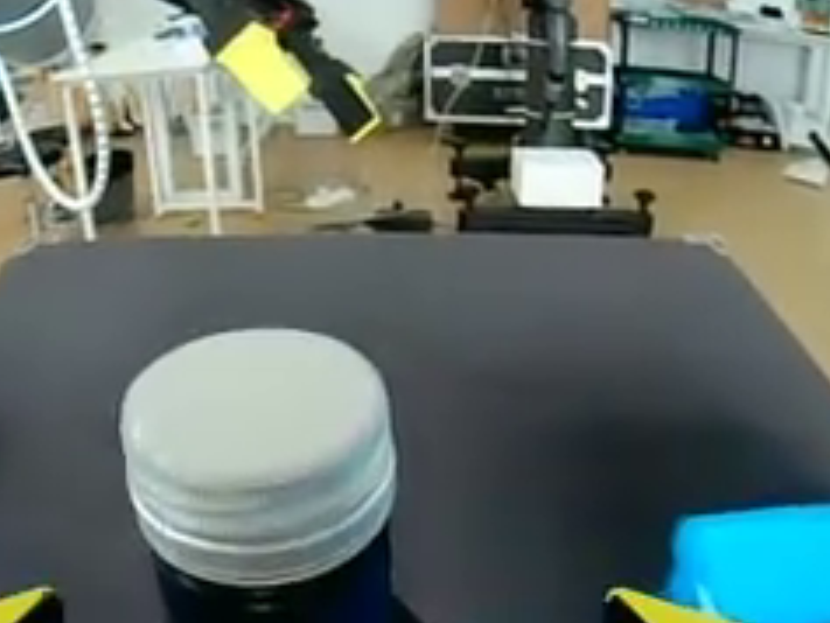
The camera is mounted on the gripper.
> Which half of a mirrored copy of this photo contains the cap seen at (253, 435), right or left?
Right.
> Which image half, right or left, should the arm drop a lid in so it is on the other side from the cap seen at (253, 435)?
Right.
